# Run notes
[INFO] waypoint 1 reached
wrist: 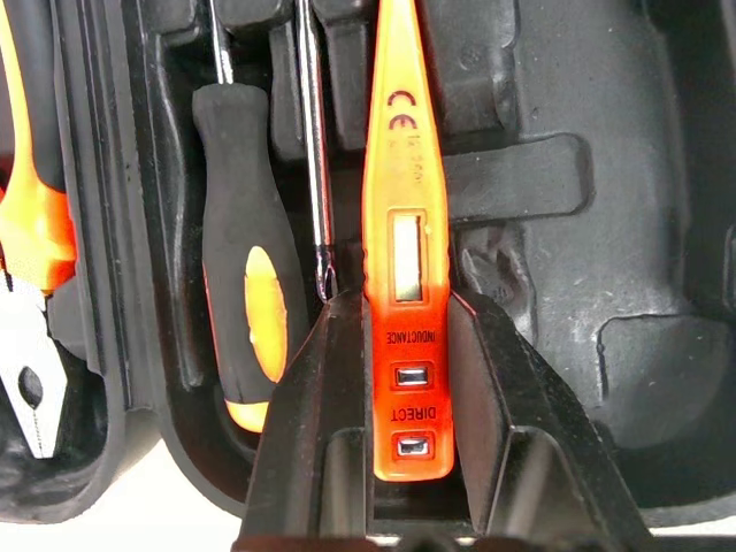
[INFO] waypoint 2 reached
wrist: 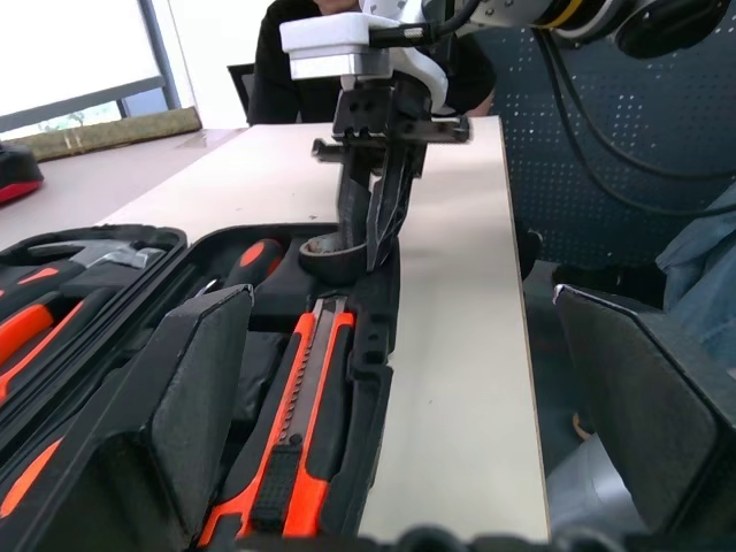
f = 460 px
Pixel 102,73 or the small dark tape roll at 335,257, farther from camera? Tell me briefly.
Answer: Pixel 102,73, I'd say.
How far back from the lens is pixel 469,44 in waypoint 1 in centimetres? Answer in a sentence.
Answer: It's 9.4cm away.
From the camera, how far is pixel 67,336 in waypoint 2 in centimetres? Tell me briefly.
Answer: Somewhere near 22.4cm.
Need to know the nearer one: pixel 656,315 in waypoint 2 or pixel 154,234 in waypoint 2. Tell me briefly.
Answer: Pixel 656,315 in waypoint 2.
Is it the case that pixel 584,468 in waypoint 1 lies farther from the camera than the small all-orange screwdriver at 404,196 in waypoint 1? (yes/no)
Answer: No.
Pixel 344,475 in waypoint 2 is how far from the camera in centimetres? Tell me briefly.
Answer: Somewhere near 15.7cm.
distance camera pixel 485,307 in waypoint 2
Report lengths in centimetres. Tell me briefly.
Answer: About 26.0cm.
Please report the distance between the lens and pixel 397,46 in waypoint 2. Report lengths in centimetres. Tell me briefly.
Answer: Around 22.3cm.
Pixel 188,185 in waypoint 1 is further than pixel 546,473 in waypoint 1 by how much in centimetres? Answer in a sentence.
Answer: Depth difference is 5.3cm.
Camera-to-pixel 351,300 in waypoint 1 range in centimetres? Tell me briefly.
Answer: Around 9.2cm.
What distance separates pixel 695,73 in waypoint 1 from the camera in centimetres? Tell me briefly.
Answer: 9.5cm from the camera.
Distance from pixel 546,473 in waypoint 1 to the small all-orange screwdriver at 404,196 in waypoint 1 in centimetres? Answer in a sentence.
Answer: I'd say 5.6cm.
